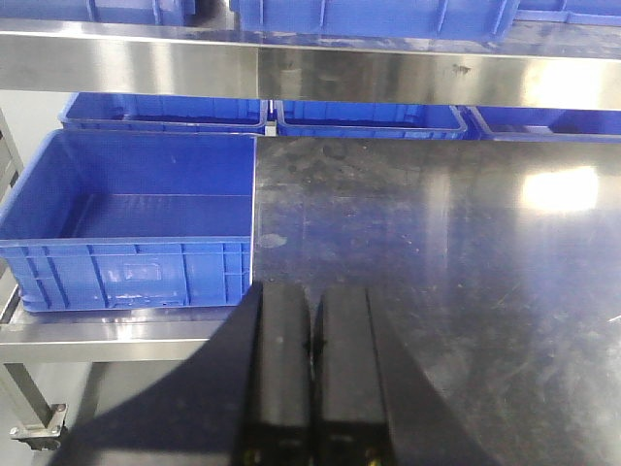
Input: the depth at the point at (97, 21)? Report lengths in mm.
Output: Its depth is about 490 mm.
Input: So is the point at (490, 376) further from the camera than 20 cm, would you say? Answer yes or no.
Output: yes
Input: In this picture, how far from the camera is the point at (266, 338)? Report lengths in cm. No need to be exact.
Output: Maybe 10 cm.
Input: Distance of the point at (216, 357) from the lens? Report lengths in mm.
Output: I'd estimate 86 mm.
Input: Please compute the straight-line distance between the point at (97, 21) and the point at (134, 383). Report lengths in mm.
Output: Straight line: 938 mm.
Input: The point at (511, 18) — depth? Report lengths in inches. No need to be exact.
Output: I'd say 21 in.
